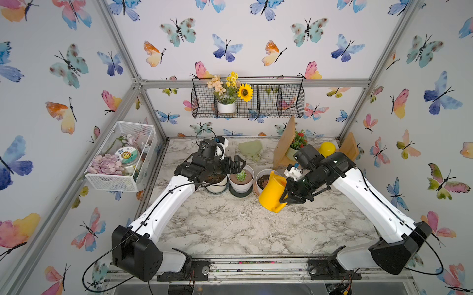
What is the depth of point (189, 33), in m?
0.801
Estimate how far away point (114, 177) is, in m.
0.606
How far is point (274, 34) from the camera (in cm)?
80.5
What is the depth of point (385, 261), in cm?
44.0
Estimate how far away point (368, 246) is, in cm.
51.5
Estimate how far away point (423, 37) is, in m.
0.688
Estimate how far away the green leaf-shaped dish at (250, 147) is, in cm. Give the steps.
Edge pixels: (240, 142), (261, 152)
True size ≈ 15.2 cm
Size in pixels = √((261 - 240)² + (152 - 142)²) = 23 px
Focal length ≈ 190 px
Distance = focal length × true size / size in pixels = 190 × 15.2 / 23 = 125.6 cm
